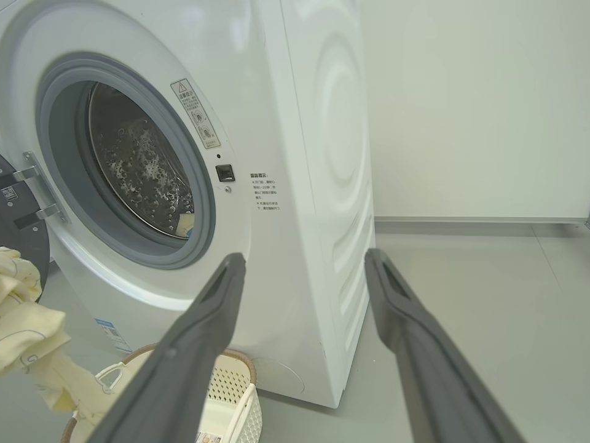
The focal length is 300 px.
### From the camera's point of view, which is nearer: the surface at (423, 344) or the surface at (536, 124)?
the surface at (423, 344)

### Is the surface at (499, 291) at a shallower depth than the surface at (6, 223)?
no

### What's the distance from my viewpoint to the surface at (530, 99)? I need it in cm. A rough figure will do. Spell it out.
seventy-six centimetres

